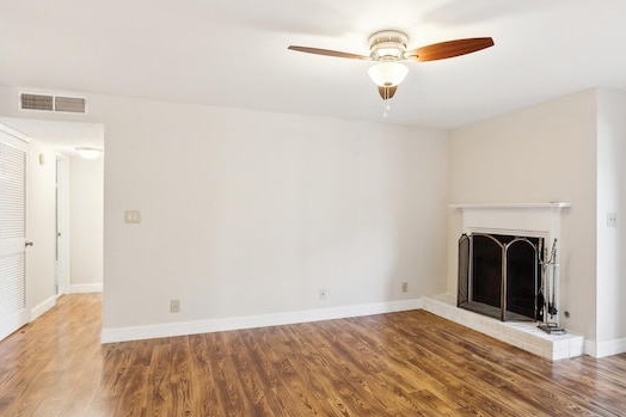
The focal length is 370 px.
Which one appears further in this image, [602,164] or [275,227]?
[275,227]

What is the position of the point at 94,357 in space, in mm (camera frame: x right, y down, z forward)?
(-1944, 1339, 3353)

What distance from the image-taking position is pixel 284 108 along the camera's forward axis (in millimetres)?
4157

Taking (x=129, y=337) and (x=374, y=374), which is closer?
(x=374, y=374)

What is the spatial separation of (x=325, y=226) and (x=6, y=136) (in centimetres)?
348

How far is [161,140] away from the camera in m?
3.95

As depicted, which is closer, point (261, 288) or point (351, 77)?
point (351, 77)

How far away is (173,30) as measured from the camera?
2423 mm

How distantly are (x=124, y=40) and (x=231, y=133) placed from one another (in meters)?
1.67

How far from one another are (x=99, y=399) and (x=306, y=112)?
131 inches

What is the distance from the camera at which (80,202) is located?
612 cm

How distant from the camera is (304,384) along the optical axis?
2.77 metres

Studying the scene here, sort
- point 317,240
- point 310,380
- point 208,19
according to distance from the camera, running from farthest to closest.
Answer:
1. point 317,240
2. point 310,380
3. point 208,19

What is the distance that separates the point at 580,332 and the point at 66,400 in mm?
4301

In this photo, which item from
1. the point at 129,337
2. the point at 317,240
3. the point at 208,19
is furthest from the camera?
the point at 317,240

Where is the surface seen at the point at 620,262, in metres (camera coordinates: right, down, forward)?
(2.91, 0.51, 3.31)

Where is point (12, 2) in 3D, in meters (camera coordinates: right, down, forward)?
(-1.67, -1.15, 2.16)

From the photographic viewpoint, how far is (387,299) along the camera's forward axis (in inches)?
187

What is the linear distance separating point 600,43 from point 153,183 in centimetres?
402

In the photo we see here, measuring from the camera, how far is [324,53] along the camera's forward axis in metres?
2.21

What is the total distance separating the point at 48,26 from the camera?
2.42 m

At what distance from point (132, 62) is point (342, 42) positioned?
1.66 metres

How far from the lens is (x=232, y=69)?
3.07 m
